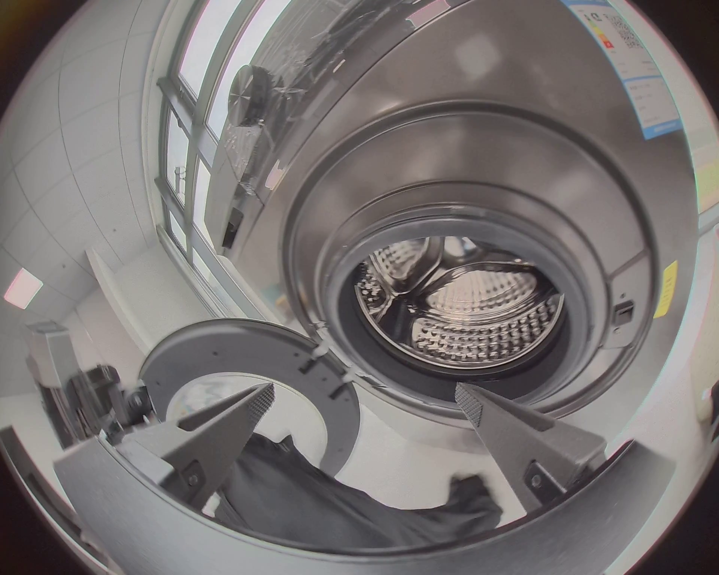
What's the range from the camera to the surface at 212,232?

29.4 centimeters.

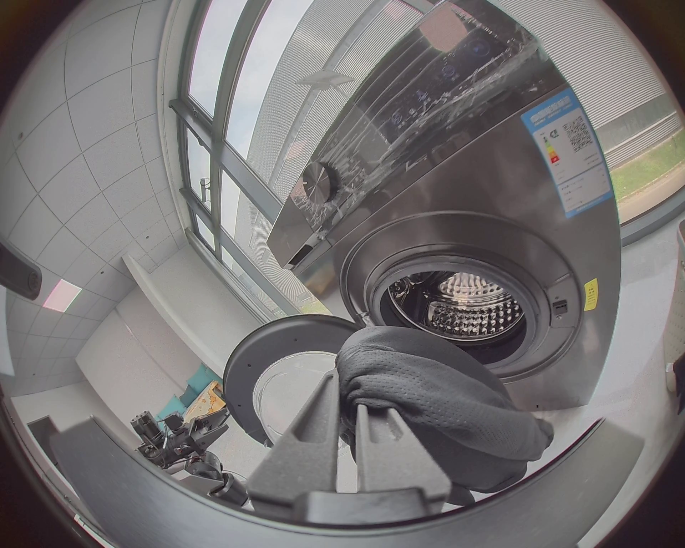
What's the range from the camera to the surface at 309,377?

38.5 centimeters.

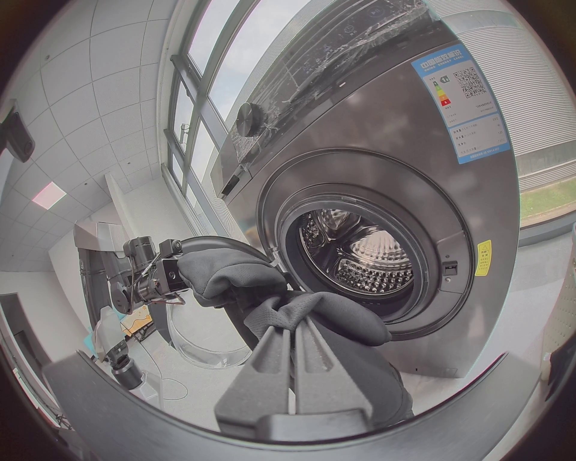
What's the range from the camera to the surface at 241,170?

31.6 centimeters.

